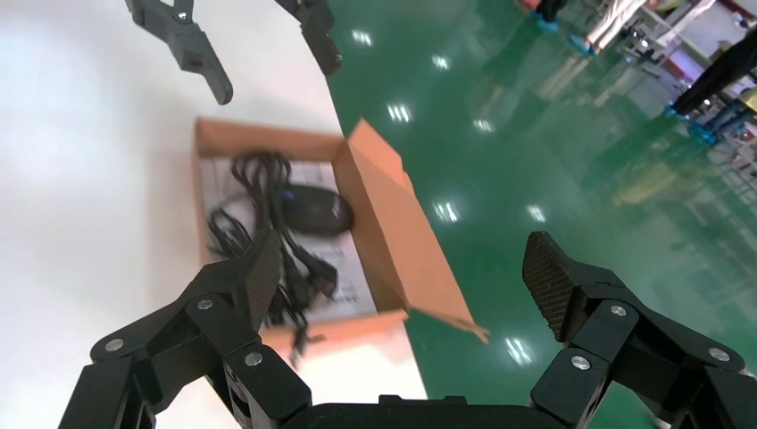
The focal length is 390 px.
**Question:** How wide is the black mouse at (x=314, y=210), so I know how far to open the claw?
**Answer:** 7.8cm

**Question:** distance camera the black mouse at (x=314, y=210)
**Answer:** 42.4cm

